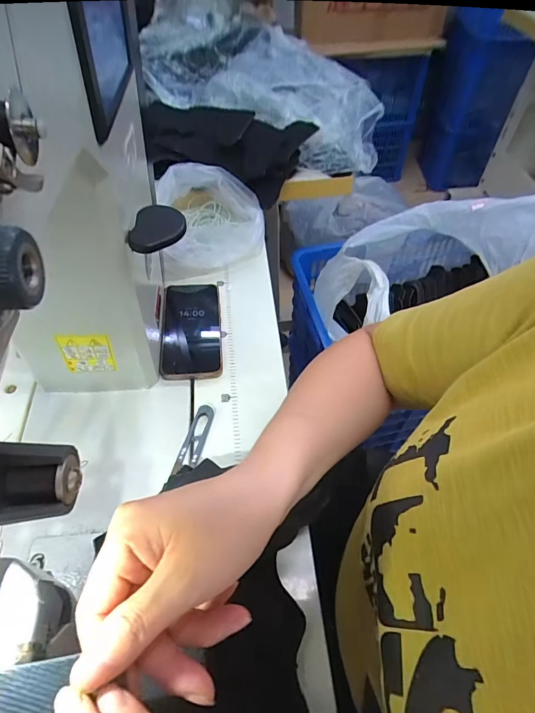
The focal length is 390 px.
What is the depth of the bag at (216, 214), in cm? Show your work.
Opposite edges: (193, 163), (193, 276)
Actual size ~ 17.5 cm
Size in pixels = 276 - 163 = 113 px
Distance from the camera = focal length * actual size / size in pixels = 390 * 17.5 / 113 = 60.4 cm
